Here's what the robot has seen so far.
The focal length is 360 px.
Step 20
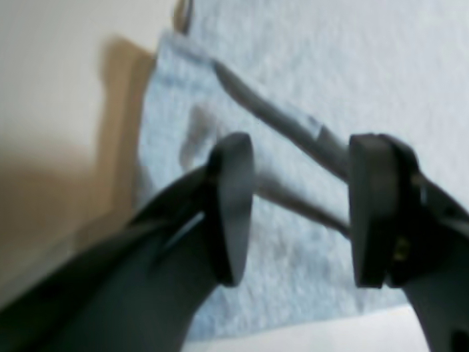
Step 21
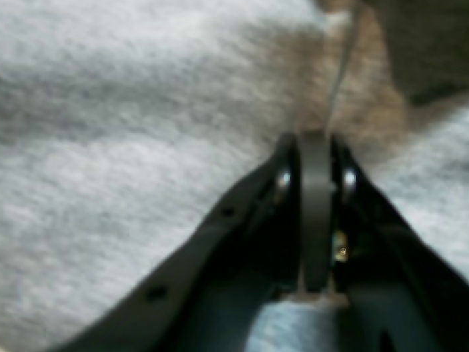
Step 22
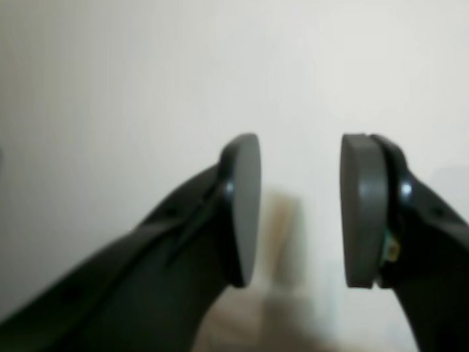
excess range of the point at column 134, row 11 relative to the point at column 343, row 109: 8.1 centimetres
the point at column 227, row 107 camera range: 23.8 centimetres
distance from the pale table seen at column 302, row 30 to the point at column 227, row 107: 6.8 centimetres
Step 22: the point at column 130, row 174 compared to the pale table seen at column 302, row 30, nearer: the pale table seen at column 302, row 30
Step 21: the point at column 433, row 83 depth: 11.6 centimetres
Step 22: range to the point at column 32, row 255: 41.7 centimetres
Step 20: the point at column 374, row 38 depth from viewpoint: 23.0 centimetres
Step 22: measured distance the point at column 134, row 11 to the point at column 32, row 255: 27.8 centimetres
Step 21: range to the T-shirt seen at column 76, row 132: 13.2 centimetres
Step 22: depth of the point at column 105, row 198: 33.1 centimetres
